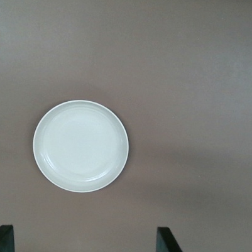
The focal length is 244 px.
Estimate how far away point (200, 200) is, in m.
0.555
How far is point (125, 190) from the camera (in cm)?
55.3
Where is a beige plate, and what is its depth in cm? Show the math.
Pixel: (81, 146)
Opposite edges: (33, 146), (129, 146)
Size in pixels = 129 - 33 = 96 px
Actual size ~ 20.0 cm
Depth = focal length * actual size / size in pixels = 244 * 20.0 / 96 = 50.8 cm
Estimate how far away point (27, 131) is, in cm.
52.5
